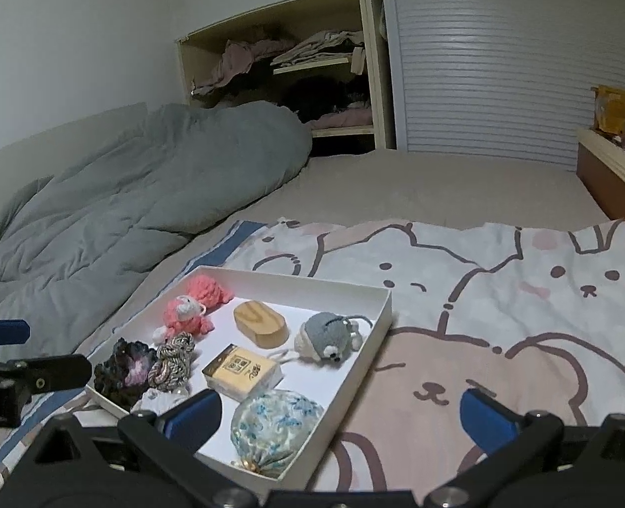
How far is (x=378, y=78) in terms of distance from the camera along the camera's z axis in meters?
1.111

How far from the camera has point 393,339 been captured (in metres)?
0.415

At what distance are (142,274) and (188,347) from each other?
353 mm

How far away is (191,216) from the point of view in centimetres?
83.3

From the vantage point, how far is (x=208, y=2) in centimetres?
119.4

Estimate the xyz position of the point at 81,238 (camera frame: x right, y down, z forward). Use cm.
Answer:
(-46.5, -4.5, 64.3)

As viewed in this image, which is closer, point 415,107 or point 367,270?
point 367,270

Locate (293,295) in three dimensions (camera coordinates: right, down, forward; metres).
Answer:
(-0.026, 0.056, 0.503)

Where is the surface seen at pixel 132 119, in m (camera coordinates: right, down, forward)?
(-0.675, -0.517, 1.209)

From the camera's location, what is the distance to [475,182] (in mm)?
880

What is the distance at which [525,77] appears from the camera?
92.7 centimetres

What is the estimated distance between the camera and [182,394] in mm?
365

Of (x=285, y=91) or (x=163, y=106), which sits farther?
(x=285, y=91)

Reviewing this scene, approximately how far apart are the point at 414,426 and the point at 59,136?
4.092 ft

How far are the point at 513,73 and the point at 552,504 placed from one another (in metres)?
1.235

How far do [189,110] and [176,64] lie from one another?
350mm

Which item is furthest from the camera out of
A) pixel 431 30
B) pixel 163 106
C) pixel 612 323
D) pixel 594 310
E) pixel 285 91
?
pixel 285 91

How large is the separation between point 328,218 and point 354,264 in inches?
9.30

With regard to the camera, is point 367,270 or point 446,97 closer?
point 367,270

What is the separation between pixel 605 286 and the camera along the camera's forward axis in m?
0.383

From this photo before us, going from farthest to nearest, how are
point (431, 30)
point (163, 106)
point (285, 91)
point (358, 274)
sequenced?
point (285, 91) > point (163, 106) > point (431, 30) > point (358, 274)

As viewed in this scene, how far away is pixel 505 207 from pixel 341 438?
0.625m

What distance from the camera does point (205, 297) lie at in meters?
0.515
